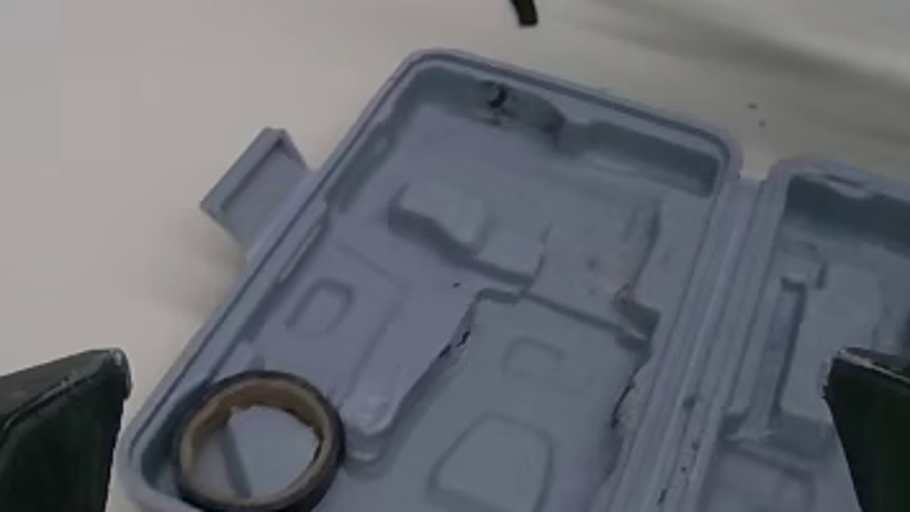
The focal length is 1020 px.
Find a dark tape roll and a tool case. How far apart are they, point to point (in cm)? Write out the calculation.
Dark tape roll: at (281, 392), depth ≈ 27.0 cm
Tool case: at (569, 328), depth ≈ 29.7 cm
Offset in the image plane ≈ 8.2 cm
Depth offset = 29.7 - 27.0 = 2.7 cm
Total distance = sqrt(offset in the image plane^2 + depth offset^2) = sqrt(8.2^2 + 2.7^2) = 8.6 cm
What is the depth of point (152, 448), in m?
0.255
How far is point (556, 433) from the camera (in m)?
0.273
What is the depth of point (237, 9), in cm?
41.7
